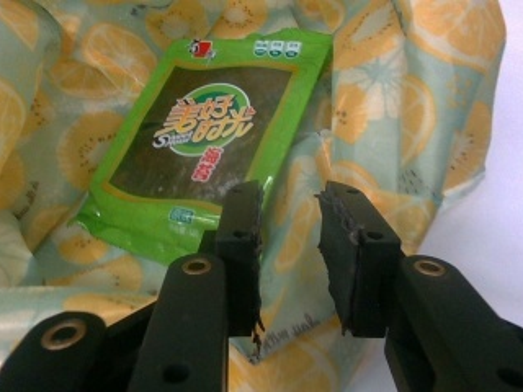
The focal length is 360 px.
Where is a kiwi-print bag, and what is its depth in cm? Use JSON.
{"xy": [74, 71], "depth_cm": 19.5}
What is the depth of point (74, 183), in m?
0.197
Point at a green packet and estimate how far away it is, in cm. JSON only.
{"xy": [205, 138], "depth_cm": 18.9}
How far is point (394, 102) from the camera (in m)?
0.135
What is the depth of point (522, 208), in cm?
17.7
